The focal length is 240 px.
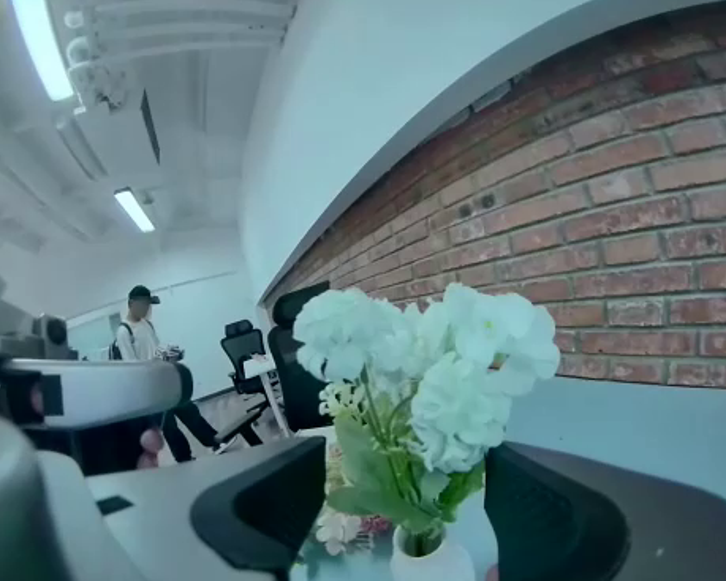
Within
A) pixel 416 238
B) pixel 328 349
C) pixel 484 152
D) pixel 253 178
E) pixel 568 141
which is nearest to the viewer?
pixel 328 349

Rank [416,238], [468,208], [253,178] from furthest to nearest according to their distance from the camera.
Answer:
[253,178] → [416,238] → [468,208]

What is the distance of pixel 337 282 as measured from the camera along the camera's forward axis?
1370 millimetres

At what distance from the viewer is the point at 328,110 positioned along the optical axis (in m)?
0.84

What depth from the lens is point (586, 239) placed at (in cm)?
34.4

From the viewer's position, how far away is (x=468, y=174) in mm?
553

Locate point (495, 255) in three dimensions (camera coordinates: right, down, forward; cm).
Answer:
(32.0, -9.3, 52.9)

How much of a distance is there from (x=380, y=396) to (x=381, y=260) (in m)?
0.89

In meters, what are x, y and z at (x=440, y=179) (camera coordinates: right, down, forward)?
(0.210, -0.320, 0.636)

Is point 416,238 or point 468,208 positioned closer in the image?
point 468,208

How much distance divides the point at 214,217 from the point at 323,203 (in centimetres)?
415.9

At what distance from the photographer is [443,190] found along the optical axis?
0.63 m

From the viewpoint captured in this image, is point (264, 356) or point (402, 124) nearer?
point (402, 124)

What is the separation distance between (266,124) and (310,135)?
3.440 feet

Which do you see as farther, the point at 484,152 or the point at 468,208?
the point at 468,208

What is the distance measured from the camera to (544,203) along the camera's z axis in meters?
0.41

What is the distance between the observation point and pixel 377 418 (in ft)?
0.27

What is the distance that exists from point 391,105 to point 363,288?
2.444 feet

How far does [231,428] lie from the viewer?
828 millimetres

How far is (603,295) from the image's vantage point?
0.32 metres

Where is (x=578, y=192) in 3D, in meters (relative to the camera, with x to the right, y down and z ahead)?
(0.402, -0.209, 0.342)

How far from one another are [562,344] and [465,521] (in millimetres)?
424

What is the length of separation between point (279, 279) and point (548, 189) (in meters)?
2.38
